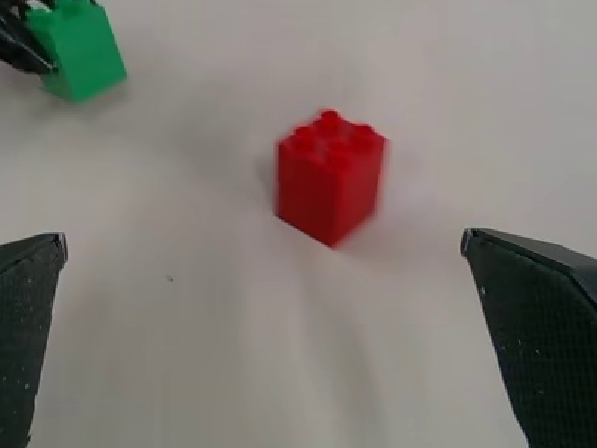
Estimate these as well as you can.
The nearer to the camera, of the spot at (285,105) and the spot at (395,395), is the spot at (395,395).
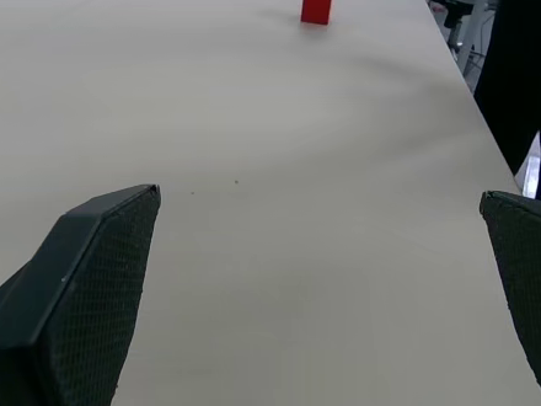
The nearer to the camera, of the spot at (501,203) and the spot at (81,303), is the spot at (81,303).
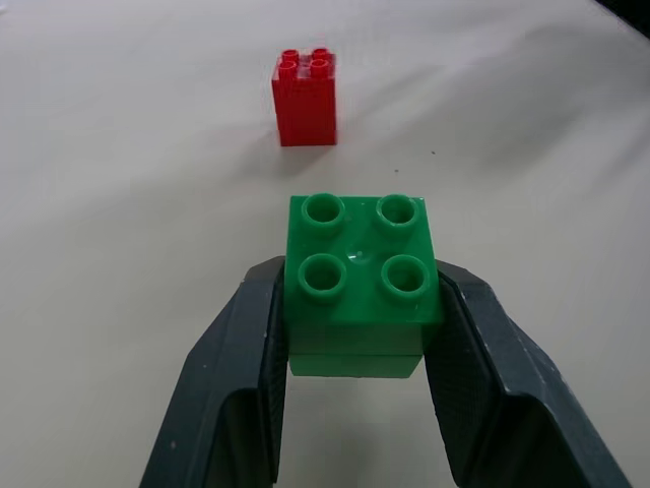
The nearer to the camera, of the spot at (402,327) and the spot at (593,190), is the spot at (402,327).
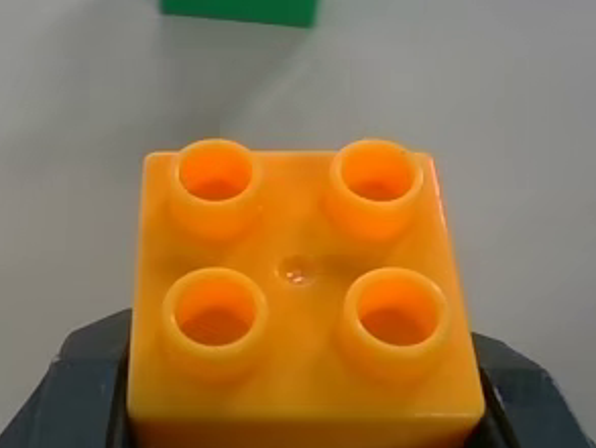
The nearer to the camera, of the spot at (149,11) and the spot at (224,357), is the spot at (224,357).
